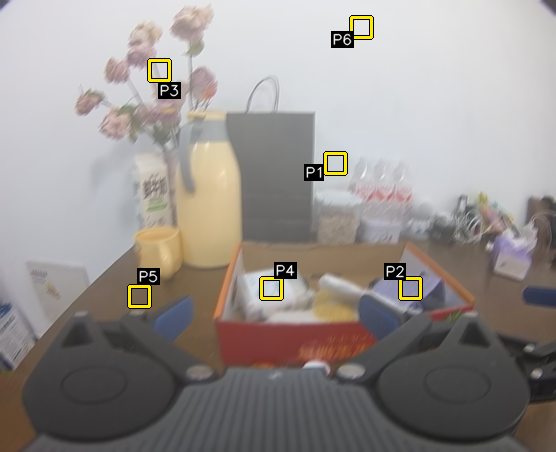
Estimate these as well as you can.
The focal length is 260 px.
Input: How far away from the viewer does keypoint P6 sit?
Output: Keypoint P6 sits about 58.2cm away.
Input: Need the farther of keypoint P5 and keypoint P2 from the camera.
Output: Keypoint P5 is farther.
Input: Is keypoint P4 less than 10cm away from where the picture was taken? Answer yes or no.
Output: No
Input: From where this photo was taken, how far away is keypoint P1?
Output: The camera is 72.1cm from keypoint P1.
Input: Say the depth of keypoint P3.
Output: Roughly 61.1cm from the viewpoint.
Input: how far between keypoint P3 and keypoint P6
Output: 62.7cm or so.
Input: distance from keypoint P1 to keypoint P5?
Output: The distance is about 60.7cm.
